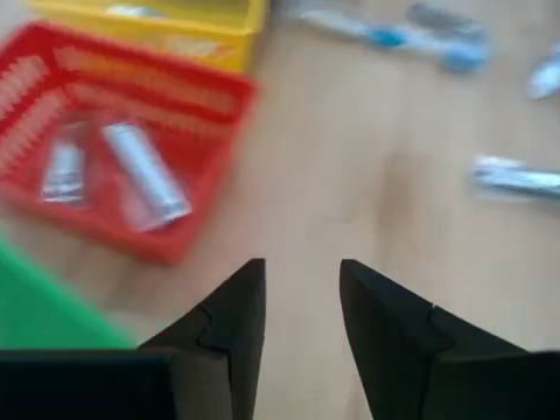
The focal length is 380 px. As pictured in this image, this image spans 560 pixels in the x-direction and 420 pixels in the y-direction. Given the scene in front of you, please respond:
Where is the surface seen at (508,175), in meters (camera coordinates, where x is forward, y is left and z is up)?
(0.262, -0.157, 0.024)

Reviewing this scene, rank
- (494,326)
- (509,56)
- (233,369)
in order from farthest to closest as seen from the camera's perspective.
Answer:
(509,56), (494,326), (233,369)

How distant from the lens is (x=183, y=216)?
22.4cm

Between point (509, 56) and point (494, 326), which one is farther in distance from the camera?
point (509, 56)

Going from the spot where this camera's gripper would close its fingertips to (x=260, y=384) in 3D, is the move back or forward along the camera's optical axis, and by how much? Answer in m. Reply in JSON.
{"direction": "forward", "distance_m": 0.077}

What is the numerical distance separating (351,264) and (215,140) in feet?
0.570

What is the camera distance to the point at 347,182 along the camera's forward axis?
0.255 meters

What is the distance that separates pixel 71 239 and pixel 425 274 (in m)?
0.209

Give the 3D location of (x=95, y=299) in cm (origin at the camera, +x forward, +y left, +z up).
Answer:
(20.0, 10.0, -4.8)

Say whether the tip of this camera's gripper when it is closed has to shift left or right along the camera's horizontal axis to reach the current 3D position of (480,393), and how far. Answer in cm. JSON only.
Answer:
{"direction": "right", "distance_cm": 1.7}

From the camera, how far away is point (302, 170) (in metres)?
0.257

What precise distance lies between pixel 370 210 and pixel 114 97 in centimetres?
18.5

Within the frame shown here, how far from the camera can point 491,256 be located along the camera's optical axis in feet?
0.776

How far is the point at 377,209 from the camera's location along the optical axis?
246 millimetres

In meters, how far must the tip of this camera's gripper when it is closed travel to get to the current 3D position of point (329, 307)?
0.108

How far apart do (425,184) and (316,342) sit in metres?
0.133

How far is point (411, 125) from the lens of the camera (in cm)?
28.9

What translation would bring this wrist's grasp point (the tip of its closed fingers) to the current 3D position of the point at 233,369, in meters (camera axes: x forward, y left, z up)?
(-0.046, 0.015, -0.007)

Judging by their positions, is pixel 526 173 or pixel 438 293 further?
pixel 526 173

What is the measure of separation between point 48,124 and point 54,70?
3.5 centimetres

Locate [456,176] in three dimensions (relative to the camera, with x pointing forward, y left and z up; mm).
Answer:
(267, -124, 23)

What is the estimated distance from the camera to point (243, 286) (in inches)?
3.39

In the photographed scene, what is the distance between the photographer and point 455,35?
0.345m

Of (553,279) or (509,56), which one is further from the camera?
(509,56)

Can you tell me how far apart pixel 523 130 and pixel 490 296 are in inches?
5.97

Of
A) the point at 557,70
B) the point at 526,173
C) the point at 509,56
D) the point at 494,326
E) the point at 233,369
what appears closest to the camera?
the point at 233,369

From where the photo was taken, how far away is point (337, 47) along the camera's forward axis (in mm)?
330
